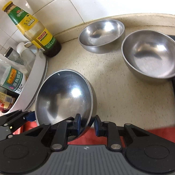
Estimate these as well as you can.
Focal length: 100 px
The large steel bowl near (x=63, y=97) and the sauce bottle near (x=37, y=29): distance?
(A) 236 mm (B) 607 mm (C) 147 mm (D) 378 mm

A

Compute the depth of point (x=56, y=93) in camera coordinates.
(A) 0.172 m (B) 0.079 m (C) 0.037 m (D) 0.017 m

A

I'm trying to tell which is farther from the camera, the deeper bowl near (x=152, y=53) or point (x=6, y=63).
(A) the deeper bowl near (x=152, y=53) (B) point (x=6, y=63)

B

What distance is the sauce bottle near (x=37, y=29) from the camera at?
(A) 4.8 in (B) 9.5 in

B

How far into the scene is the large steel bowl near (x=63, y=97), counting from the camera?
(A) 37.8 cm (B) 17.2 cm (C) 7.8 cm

B

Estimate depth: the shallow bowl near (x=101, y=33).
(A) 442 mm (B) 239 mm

B

